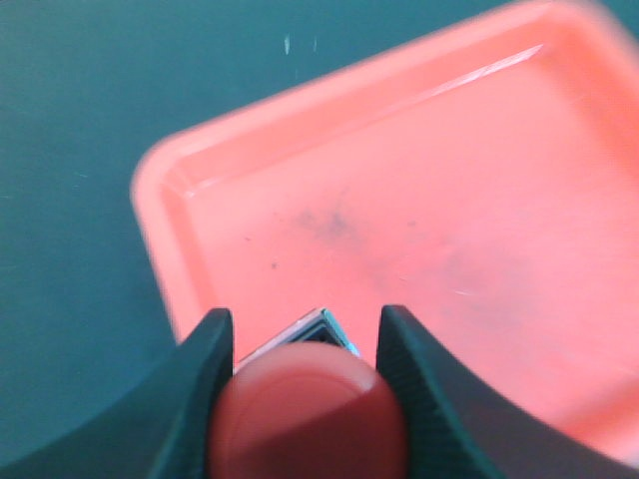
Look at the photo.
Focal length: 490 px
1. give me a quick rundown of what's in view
A pinkish-red tray with a raised rim sits on a dark teal surface. Two black gripper fingers come in from the bottom edge, with a blurry dark red rounded shape in front and a small silvery, teal-edged piece visible between them. The tray floor has a few faint dark marks and some glare.
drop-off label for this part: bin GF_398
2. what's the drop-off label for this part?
The part goes to bin GF_398.
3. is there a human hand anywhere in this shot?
No, there's no human hand in view.
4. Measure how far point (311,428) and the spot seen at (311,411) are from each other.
It's about 0.3 cm.
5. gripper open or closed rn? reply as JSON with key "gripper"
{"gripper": "open"}
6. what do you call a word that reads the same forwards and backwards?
A palindrome
